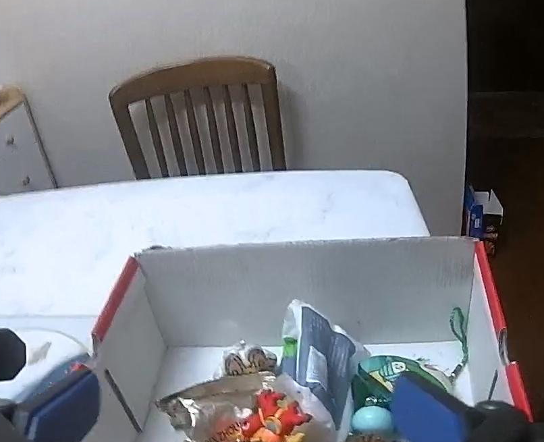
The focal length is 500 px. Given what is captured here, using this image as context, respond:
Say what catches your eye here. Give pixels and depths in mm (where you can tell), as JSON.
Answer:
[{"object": "red toy", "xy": [274, 417], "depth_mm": 310}, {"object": "grey-blue packet", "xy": [321, 360], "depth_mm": 345}, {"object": "teal pouch", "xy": [385, 373]}, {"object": "red-edged white cardboard box", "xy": [308, 292], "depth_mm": 407}]

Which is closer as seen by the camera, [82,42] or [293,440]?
[293,440]

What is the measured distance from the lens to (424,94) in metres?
1.340

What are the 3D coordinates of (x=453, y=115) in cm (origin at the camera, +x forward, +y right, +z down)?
(136.5, 52.1, -31.0)

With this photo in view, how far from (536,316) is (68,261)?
135.0 centimetres

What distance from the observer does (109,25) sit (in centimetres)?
128.2

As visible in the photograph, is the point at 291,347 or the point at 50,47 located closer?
the point at 291,347

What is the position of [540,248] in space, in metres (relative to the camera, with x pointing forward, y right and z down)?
(1.645, 0.977, 0.085)

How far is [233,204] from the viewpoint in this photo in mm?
671

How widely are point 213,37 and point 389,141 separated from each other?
57.6 cm

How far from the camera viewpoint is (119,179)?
154.7cm

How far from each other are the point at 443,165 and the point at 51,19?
1.228 m

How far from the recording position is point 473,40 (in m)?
2.653

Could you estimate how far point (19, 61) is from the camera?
133.7 centimetres

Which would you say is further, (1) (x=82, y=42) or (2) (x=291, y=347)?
(1) (x=82, y=42)

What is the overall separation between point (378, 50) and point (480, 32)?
176.1 centimetres

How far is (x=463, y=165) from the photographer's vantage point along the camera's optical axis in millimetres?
1447

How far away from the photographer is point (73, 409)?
0.332ft
